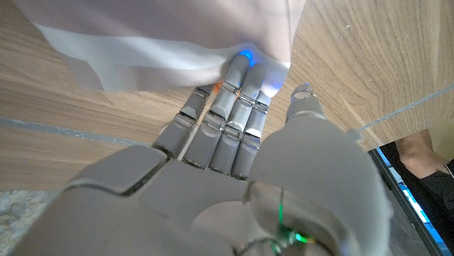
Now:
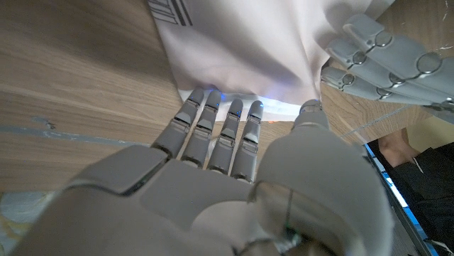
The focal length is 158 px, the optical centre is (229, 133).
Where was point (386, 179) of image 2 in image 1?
[404, 190]
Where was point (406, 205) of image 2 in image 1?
[427, 221]
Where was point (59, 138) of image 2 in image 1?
out of view
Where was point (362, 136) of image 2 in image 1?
[377, 136]
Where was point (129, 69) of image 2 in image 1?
out of view
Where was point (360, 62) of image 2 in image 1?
out of view
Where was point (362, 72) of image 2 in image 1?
out of view
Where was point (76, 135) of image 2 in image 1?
out of view
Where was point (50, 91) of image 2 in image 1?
out of view
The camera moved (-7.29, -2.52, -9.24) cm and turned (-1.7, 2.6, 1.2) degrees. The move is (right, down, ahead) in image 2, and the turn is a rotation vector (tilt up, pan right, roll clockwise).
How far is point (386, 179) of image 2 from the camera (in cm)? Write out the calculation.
Match in image 1: (404, 190)
Lens distortion: small, but non-square pixels can throw off triangulation
Depth: about 144.6 cm
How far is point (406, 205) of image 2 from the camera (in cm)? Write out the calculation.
Match in image 1: (427, 221)
Lens distortion: small, but non-square pixels can throw off triangulation
Depth: about 136.7 cm
